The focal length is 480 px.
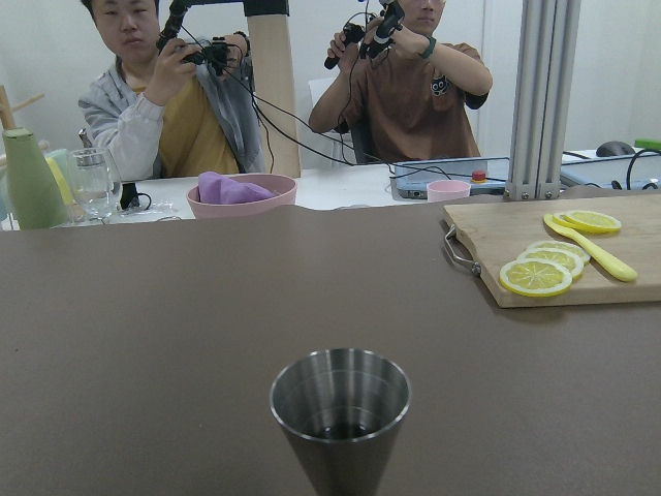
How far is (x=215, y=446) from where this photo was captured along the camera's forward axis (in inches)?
11.54

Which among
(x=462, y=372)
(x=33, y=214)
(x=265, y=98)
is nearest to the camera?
(x=462, y=372)

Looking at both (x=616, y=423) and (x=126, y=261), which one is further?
(x=126, y=261)

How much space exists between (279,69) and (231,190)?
1.627 feet

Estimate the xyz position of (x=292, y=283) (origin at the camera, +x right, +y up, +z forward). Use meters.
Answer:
(-0.039, -0.033, 0.488)

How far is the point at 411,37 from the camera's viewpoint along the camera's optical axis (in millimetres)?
1364

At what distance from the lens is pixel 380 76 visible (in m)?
1.550

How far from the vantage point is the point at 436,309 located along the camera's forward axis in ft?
1.394

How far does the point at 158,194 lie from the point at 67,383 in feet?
2.935

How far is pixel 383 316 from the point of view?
0.420 meters

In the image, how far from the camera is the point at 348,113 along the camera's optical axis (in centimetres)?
158.9

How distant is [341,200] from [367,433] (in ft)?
2.943

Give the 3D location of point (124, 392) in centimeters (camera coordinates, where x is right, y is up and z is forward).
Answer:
(-14.9, -10.2, 34.6)

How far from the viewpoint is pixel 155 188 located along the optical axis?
1249 mm

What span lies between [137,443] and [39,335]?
0.193 m

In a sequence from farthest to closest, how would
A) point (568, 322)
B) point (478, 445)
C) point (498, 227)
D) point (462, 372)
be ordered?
1. point (498, 227)
2. point (568, 322)
3. point (462, 372)
4. point (478, 445)

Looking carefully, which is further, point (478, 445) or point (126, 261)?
point (126, 261)

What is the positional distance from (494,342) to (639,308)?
0.461 ft

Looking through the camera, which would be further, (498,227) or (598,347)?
(498,227)

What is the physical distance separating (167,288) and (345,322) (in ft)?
0.648

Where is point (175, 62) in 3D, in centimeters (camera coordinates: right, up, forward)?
(-37.9, 45.7, 116.4)

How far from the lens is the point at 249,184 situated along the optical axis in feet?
2.876

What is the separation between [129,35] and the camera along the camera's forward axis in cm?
120.6
